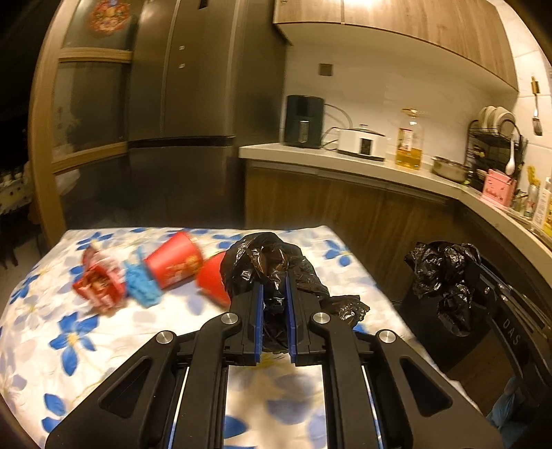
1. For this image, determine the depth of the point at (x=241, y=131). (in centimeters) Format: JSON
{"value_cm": 85.4}
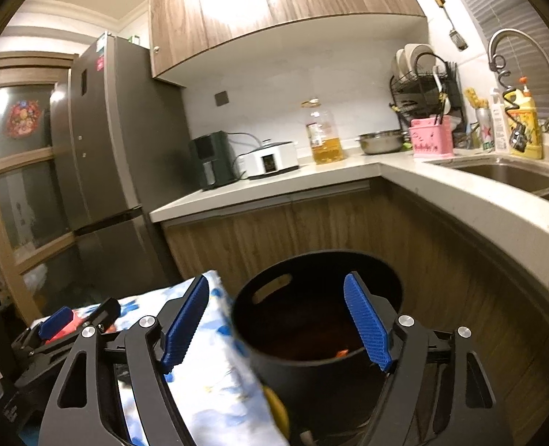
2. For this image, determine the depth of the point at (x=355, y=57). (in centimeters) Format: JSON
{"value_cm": 99.4}
